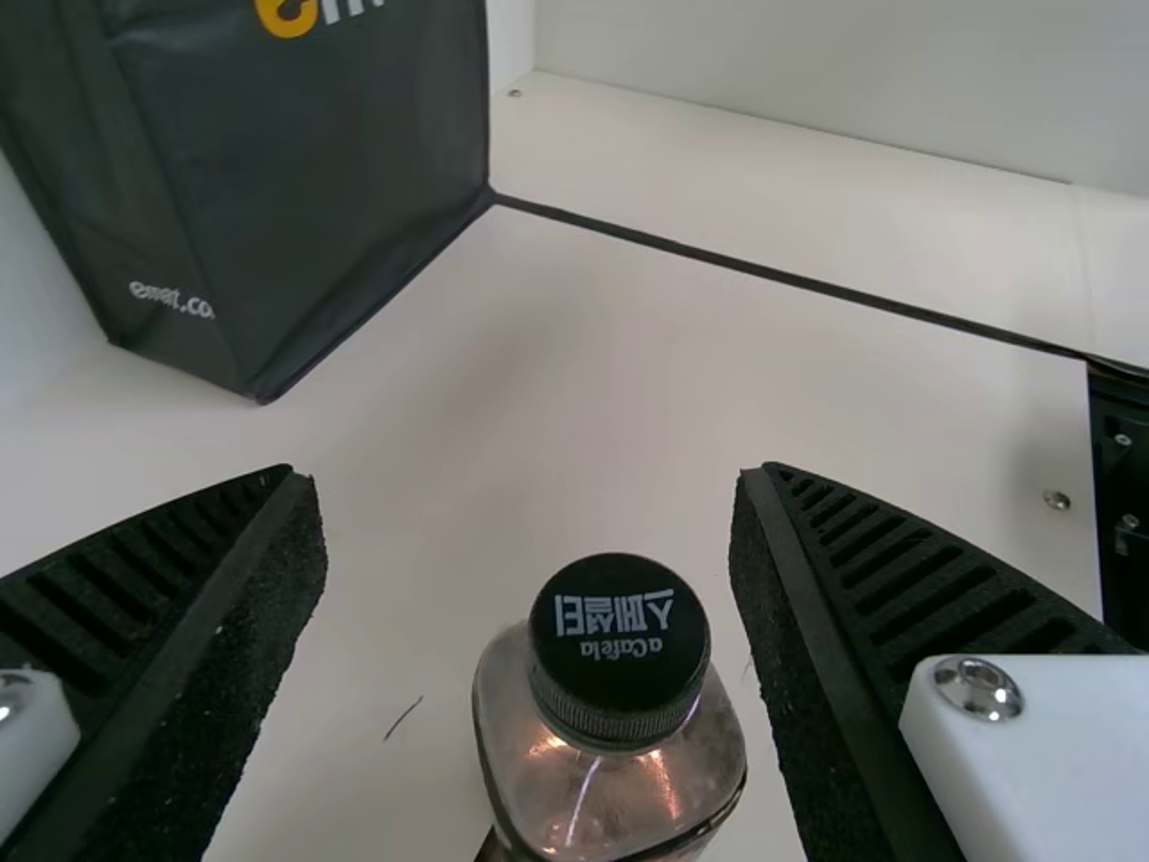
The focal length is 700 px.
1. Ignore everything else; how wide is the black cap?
About 0.036 metres across.
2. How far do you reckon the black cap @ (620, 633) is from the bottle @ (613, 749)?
approx 0.024 metres
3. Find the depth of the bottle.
About 0.146 metres.
